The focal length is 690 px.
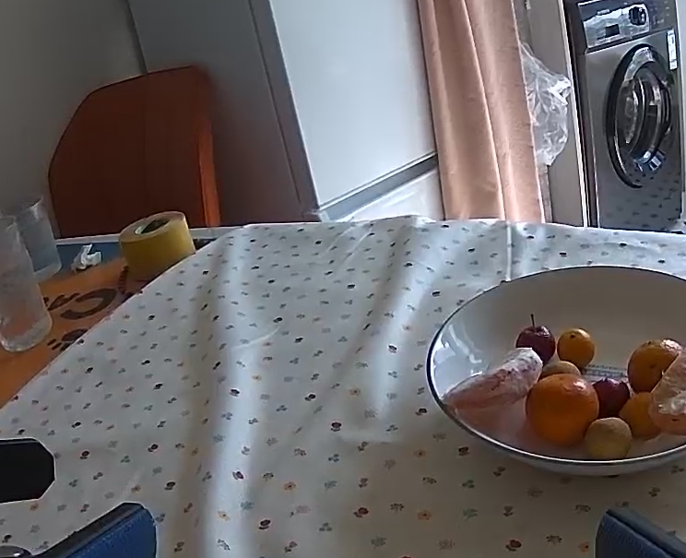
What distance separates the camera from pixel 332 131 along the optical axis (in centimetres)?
127.0

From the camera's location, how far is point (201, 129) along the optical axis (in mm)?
1282

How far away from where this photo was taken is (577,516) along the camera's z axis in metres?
0.33

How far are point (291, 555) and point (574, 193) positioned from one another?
64.14 inches

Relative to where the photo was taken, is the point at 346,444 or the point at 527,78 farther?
the point at 527,78

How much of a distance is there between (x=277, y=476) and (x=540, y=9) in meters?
1.57

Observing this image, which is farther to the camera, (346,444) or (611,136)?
(611,136)

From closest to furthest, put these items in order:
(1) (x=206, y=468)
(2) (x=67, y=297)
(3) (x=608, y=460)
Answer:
(3) (x=608, y=460) → (1) (x=206, y=468) → (2) (x=67, y=297)

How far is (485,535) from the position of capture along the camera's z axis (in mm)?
334

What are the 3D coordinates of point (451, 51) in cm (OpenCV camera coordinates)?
(21.9, -47.5, 136.4)

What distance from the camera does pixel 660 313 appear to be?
1.440 feet

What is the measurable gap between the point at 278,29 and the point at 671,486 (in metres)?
1.03

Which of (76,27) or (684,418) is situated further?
(76,27)

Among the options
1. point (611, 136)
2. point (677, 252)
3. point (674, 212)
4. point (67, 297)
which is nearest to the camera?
point (677, 252)

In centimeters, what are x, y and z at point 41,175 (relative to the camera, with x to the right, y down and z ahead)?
(-69.0, -24.7, 146.2)

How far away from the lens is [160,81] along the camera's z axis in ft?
4.56

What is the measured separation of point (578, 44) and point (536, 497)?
1.59 m

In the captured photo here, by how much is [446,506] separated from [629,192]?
182.3 cm

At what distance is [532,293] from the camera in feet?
1.57

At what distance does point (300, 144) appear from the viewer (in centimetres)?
124.0

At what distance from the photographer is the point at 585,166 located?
1.79 meters

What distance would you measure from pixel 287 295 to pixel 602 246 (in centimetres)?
29.3

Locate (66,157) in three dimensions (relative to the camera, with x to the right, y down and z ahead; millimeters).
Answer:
(-622, -283, 1454)
